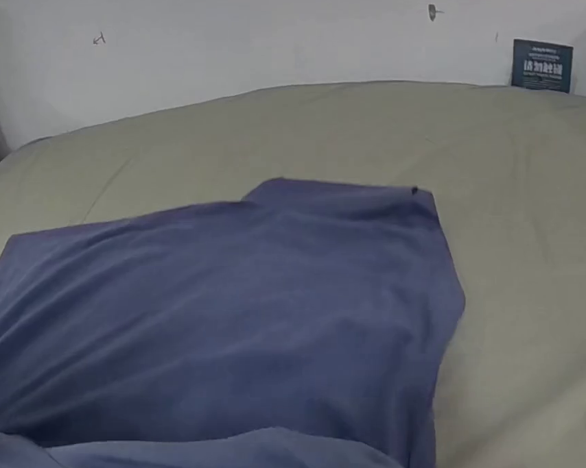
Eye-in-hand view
[request] Which of pixel (109,284) and pixel (440,359) is at the greater distance from the camera? Format: JSON
[reply] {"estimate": "pixel (109,284)"}
[request] Where along the depth axis is pixel (319,166), counting from the camera (inches)? Format: JSON
[reply] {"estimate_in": 21.5}
[request] Checking: how far is pixel (543,303) from my camera right now (inches)? Format: JSON
[reply] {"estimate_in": 11.1}
[request] Is it pixel (224,151) or pixel (256,231) that's farther from the camera? Format: JSON
[reply] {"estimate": "pixel (224,151)"}
[request] What's the camera's distance to pixel (110,13) (inches)? Format: JSON
[reply] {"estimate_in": 40.2}
[request] Q: distance between pixel (110,13) and pixel (109,284) (inches)? Format: JSON
[reply] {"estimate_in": 40.6}
